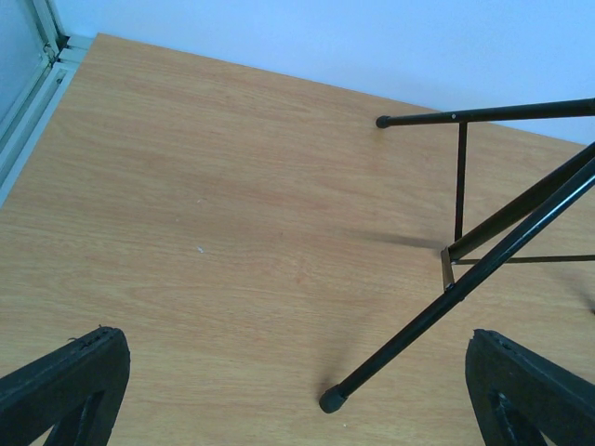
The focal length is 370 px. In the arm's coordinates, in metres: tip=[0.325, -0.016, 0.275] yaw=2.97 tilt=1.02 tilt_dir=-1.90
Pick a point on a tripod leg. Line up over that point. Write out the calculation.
Tripod leg: at (573, 190)
Where the gripper would land: (221, 412)
Gap right in the image ≈ 0.207 m
Gap up in the image ≈ 0.128 m
Image right, in the arm's axes = (cos(yaw), sin(yaw)) = (cos(2.97), sin(2.97)) = (-0.985, 0.171)
Image up, in the arm's axes = (-sin(yaw), cos(yaw)) = (-0.171, -0.985)
Move = gap right · image right + gap up · image up = 0.207 · (-0.985, 0.171) + 0.128 · (-0.171, -0.985) = (-0.226, -0.091) m
New position = tip + move = (0.325, -0.016) + (-0.226, -0.091) = (0.099, -0.107) m
Distance to move = √((-0.226)² + (-0.091)²) = 0.244 m
Lined up before the move (within 0.02 m)? 0.244 ≥ 0.02, so no
